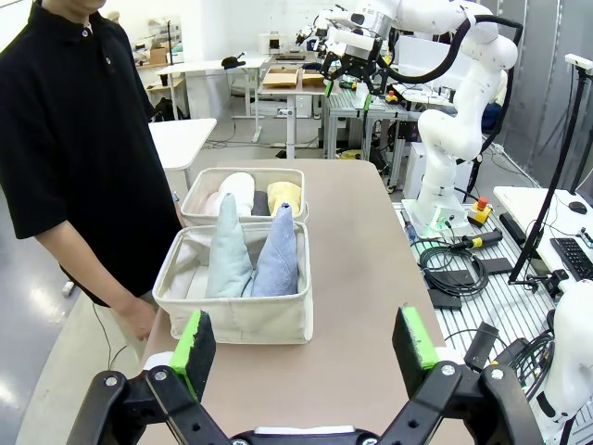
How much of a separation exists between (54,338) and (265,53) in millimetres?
3754

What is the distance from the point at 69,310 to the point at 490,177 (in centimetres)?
397.8

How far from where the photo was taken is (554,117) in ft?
8.962

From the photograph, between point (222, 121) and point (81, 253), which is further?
point (222, 121)

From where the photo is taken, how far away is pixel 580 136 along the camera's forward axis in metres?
2.331

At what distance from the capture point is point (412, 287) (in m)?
0.728

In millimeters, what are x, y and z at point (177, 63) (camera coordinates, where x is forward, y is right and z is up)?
(3648, -1460, 2020)

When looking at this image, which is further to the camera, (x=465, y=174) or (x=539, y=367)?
(x=465, y=174)

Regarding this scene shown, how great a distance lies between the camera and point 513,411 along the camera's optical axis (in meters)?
0.070

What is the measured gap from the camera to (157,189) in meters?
0.749

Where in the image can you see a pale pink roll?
[211, 203]

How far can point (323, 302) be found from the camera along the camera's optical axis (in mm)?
696

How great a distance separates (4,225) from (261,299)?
3.264 meters

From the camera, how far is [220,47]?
3.668 m

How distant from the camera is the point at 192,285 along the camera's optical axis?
0.720 m

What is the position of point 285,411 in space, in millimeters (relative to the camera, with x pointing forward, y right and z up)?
(503, -16, -307)

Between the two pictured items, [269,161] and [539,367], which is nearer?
[539,367]

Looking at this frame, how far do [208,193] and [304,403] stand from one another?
600 millimetres
